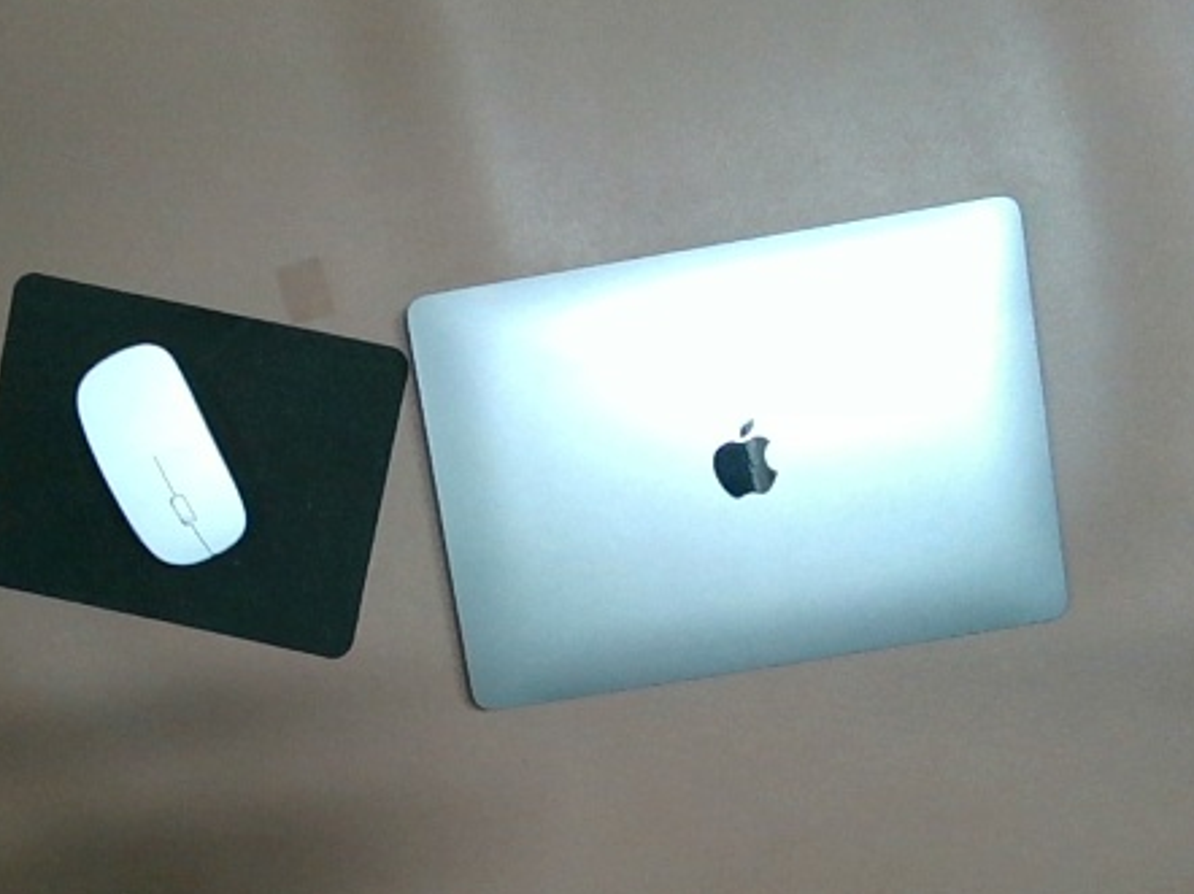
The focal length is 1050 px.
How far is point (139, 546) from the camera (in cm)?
54.2
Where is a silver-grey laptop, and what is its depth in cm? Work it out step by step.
Location: (744, 455)
Edge pixels: (441, 508), (1040, 405)
Size in the image = √((1040 − 441)² + (508 − 405)²) = 608 px
True size ≈ 30.1 cm
Distance from the camera = focal length × true size ÷ size in the image = 1050 × 30.1 ÷ 608 = 52.0 cm
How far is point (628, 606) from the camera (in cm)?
53.1
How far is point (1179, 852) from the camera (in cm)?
53.6
